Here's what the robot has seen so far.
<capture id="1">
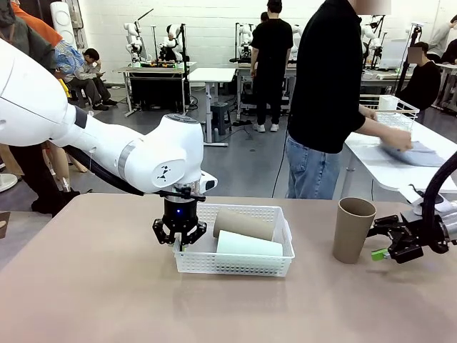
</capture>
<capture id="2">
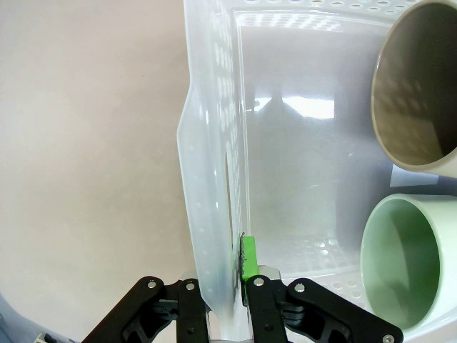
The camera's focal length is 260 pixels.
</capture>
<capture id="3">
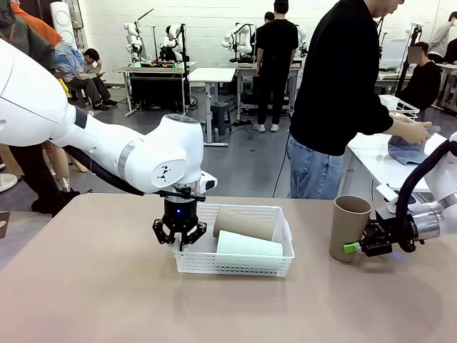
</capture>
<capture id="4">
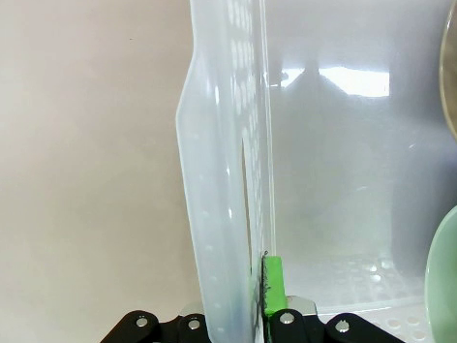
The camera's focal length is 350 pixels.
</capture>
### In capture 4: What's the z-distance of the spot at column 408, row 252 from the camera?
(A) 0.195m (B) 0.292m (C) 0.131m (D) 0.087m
(A) 0.195m

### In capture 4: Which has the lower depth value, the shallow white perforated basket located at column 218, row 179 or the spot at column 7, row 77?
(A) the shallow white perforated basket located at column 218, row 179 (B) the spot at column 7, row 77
(A) the shallow white perforated basket located at column 218, row 179

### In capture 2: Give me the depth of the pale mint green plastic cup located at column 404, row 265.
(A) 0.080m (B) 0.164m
(B) 0.164m

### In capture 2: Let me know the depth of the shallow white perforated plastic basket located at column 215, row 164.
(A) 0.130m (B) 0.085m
(B) 0.085m

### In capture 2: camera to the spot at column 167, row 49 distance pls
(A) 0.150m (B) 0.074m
(A) 0.150m

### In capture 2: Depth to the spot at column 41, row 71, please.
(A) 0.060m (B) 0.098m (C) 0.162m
(C) 0.162m

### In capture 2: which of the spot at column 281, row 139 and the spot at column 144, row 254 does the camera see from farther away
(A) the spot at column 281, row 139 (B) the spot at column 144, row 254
(B) the spot at column 144, row 254

